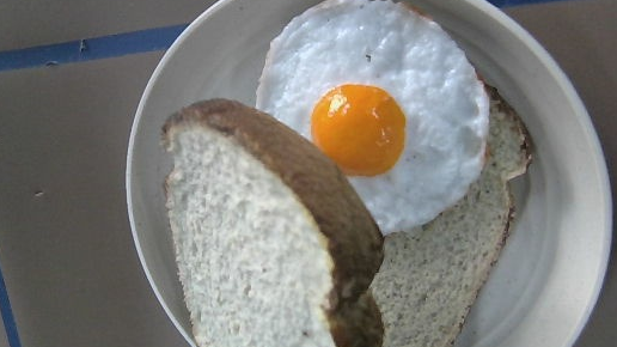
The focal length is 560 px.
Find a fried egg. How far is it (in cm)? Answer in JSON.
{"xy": [376, 109], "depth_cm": 20.1}
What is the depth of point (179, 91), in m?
0.239
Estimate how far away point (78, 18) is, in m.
0.270
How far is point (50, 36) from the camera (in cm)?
27.9
